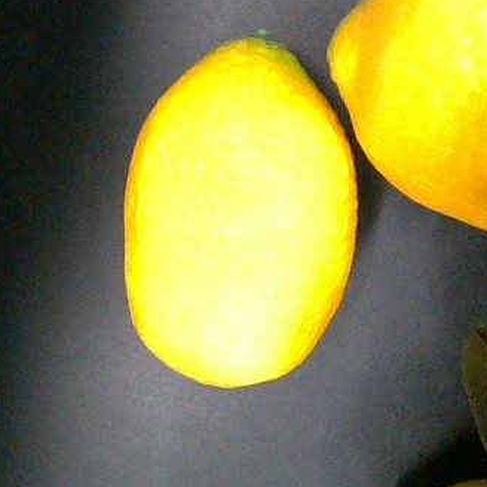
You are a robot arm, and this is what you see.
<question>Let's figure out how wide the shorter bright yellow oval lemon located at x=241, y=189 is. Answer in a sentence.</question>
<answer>It measures about 51 mm.</answer>
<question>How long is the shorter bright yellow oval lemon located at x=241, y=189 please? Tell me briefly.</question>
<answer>78 mm, roughly.</answer>
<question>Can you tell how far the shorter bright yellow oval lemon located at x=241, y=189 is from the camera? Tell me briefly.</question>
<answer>Around 119 mm.</answer>
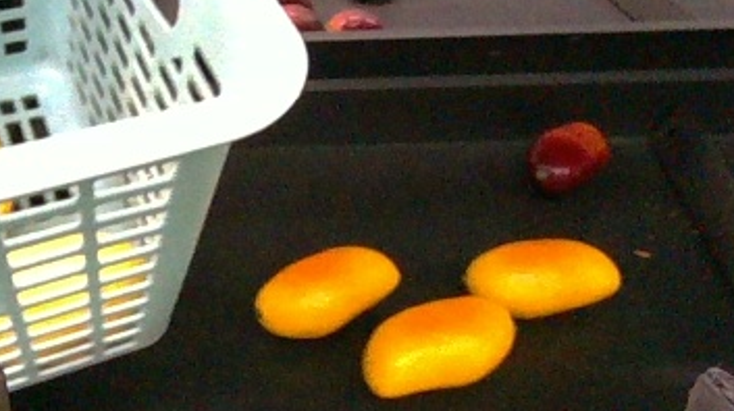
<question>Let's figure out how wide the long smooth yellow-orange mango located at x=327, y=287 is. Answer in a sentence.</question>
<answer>It measures about 58 mm.</answer>
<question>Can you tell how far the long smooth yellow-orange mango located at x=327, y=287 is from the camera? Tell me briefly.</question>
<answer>Around 614 mm.</answer>
